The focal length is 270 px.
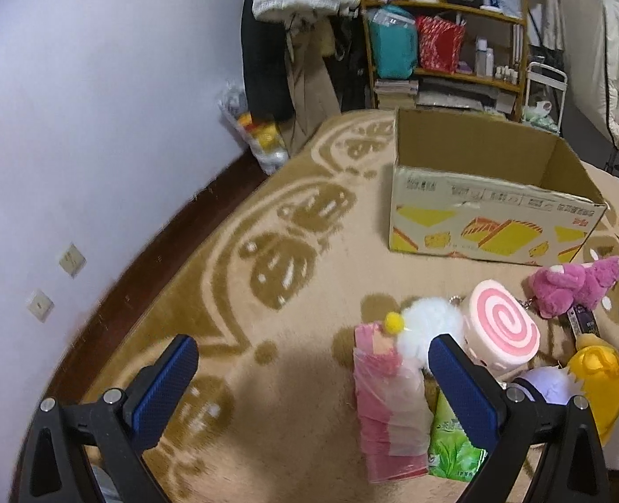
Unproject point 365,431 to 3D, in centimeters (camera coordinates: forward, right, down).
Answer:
(16.6, 4.1, 13.1)

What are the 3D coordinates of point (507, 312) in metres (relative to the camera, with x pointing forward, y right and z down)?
(0.172, 0.158, 0.047)

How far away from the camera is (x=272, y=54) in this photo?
85.6 centimetres

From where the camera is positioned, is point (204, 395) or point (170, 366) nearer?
point (170, 366)

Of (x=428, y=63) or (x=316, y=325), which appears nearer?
(x=316, y=325)

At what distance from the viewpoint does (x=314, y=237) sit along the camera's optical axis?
1.097ft

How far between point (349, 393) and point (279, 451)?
0.250ft

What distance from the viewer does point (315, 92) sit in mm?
1047

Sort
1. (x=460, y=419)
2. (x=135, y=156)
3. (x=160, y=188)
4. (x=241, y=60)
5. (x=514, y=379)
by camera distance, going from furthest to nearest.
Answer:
(x=241, y=60)
(x=160, y=188)
(x=135, y=156)
(x=514, y=379)
(x=460, y=419)

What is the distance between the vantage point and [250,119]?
1052 millimetres

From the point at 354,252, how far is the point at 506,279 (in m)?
0.180

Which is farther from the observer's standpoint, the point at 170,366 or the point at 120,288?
the point at 120,288

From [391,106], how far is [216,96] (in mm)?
775

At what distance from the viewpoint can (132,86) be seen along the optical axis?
69.6cm

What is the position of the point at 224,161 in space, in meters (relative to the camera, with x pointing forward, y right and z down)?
(1.230, -0.412, -0.434)

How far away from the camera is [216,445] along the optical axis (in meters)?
0.180

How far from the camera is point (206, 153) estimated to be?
1120 millimetres

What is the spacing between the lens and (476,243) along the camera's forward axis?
0.818 feet

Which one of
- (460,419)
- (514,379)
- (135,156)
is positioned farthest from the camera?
(135,156)

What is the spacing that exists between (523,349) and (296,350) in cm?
19.5

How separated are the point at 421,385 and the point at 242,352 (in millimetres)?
170

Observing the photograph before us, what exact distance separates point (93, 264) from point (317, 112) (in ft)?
3.639

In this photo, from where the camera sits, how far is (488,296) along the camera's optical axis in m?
0.184
